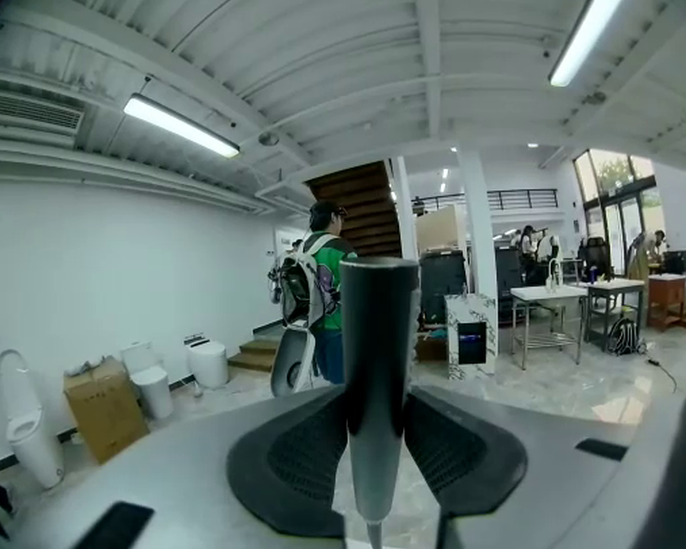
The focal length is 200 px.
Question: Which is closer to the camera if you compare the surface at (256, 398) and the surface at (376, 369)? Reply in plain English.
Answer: Between the surface at (256, 398) and the surface at (376, 369), the one more in the foreground is the surface at (376, 369).

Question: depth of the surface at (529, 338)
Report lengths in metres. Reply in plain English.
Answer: In camera coordinates, the surface at (529, 338) has a depth of 1.62 m.

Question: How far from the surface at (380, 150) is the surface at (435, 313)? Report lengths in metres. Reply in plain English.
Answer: The real-world distance between the surface at (435, 313) and the surface at (380, 150) is approximately 2.16 m.

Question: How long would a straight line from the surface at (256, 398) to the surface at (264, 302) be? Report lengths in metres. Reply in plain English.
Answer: Measured point to point, the surface at (256, 398) and the surface at (264, 302) are 2.22 m apart.

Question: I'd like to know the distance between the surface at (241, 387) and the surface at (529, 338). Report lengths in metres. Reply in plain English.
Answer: From the surface at (241, 387) to the surface at (529, 338) it is 3.38 m.

